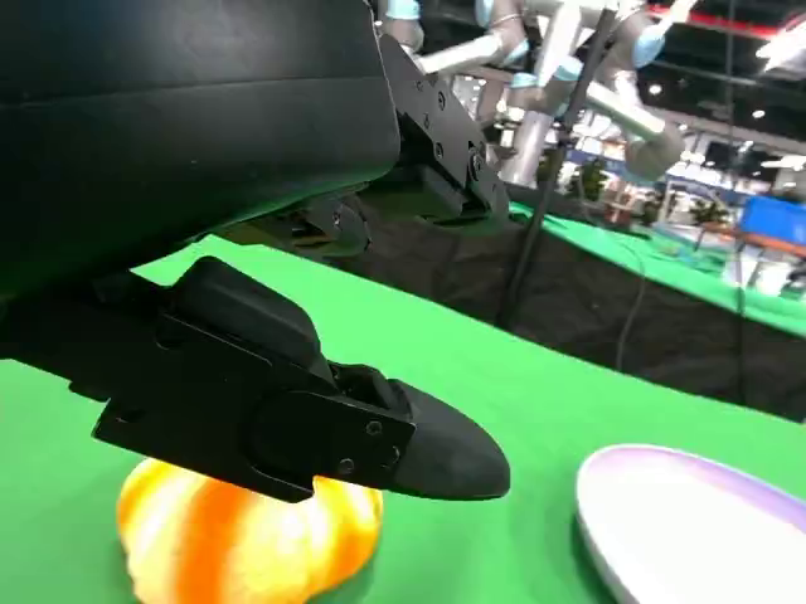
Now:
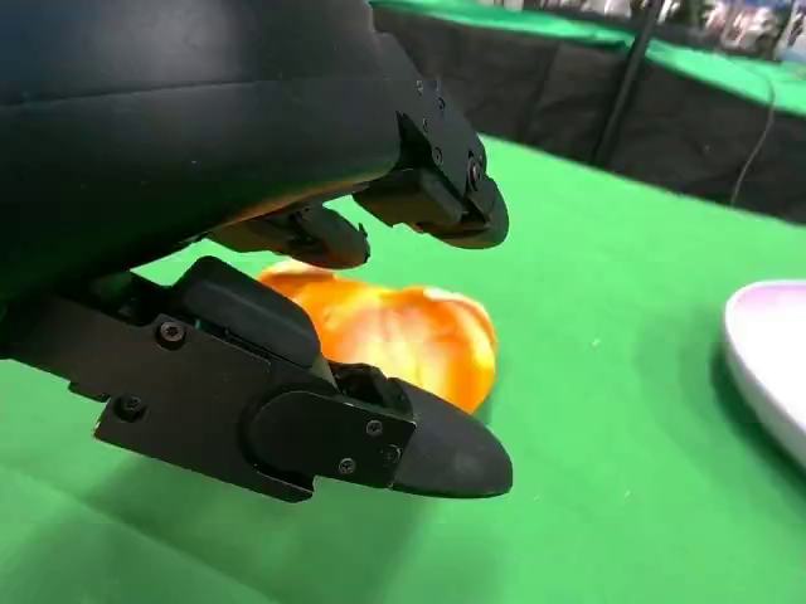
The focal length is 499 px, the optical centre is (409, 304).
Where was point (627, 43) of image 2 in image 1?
[527, 215]
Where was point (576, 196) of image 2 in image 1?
[474, 355]
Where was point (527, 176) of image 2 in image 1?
[433, 333]
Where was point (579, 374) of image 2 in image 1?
[456, 533]
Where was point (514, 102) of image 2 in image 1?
[432, 255]
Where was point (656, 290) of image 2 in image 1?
[533, 448]
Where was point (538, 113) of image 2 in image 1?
[453, 266]
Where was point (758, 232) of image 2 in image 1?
[626, 391]
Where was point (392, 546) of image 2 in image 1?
out of view
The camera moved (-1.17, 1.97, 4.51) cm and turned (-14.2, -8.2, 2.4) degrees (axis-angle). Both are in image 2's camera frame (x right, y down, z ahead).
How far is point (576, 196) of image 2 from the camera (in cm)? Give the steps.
Same point in image 1: (474, 355)
Lens distortion: small
Corrected for the turn = (474, 355) rotated by (14.2, 8.2, -2.4) degrees = (549, 226)
Shift in y = 226 - 196 = 30 px
Pixels from centre = 226 - 304 = -78 px
Depth = (focal length · move down - pixels from centre · move ahead) / shift = (499 · 1.97 - (-78) · 4.51) / 30 = (983.03 - (-351.78)) / 30 = 1334.81 / 30 = 44.5 cm
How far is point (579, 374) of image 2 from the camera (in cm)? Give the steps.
Same point in image 1: (456, 533)
Lens distortion: small
Corrected for the turn = (456, 533) rotated by (14.2, 8.2, -2.4) degrees = (530, 396)
Shift in x = 530 - 579 = -49 px
Pixels from centre = 530 - 409 = 121 px
Depth = (focal length · move right - pixels from centre · move ahead) / shift = (499 · (-1.17) - 121 · 4.51) / (-49) = (-583.83 - 545.71) / (-49) = -1129.54 / (-49) = 23.1 cm
